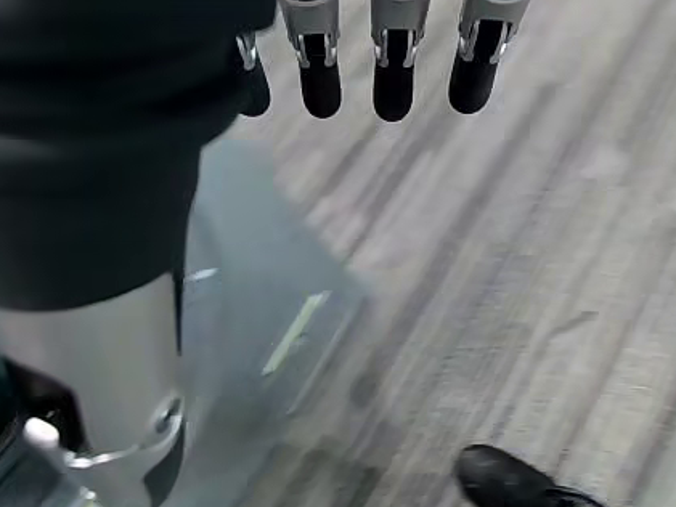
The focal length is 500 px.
more remote of the spot at (639, 278) and the spot at (8, 433) ... the spot at (639, 278)
the spot at (254, 278) vs the spot at (599, 55) nearer ... the spot at (254, 278)
the spot at (557, 442) depth estimate ... 51.8 cm
the spot at (668, 286) depth value ... 54.5 cm
